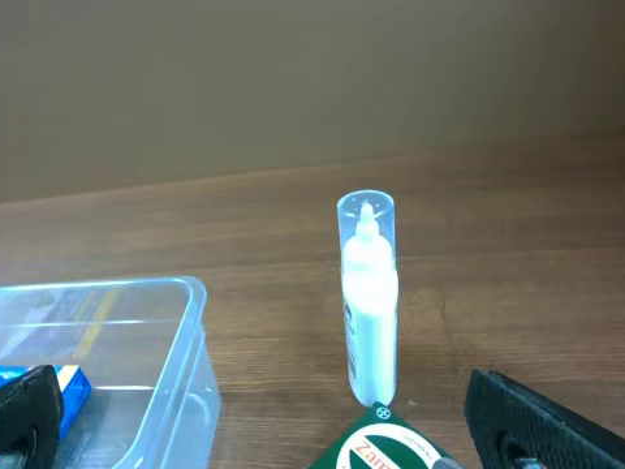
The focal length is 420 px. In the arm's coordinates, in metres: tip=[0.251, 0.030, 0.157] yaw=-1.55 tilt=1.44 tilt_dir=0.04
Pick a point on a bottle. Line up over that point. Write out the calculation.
Bottle: at (366, 206)
Where the gripper would land: below the image
Gap right in the image ≈ 0.041 m
Gap up in the image ≈ 0.123 m
Image right, in the arm's axes = (cos(yaw), sin(yaw)) = (cos(-1.55), sin(-1.55)) = (0.021, -1.000)
Image up, in the arm's axes = (-sin(yaw), cos(yaw)) = (1.000, 0.021)
Move = gap right × image right + gap up × image up = 0.041 × (0.021, -1.000) + 0.123 × (1.000, 0.021) = (0.124, -0.038) m
Target = tip + move = (0.251, 0.030) + (0.124, -0.038) = (0.375, -0.008) m
Distance to move = √(0.124² + (-0.038)²) = 0.130 m
Already lined up (within 0.02 m)? 0.130 ≥ 0.02, so no
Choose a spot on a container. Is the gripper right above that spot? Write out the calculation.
Container: at (117, 327)
Where the gripper would land: below the image
Gap right in the image ≈ -0.131 m
Gap up in the image ≈ 0.153 m
Image right, in the arm's axes = (cos(yaw), sin(yaw)) = (cos(-1.55), sin(-1.55)) = (0.021, -1.000)
Image up, in the arm's axes = (-sin(yaw), cos(yaw)) = (1.000, 0.021)
Move = gap right × image right + gap up × image up = -0.131 × (0.021, -1.000) + 0.153 × (1.000, 0.021) = (0.150, 0.134) m
Target = tip + move = (0.251, 0.030) + (0.150, 0.134) = (0.401, 0.164) m
Distance to move = √(0.150² + 0.134²) = 0.201 m
Lined up (within 0.02 m)? 0.201 ≥ 0.02, so no
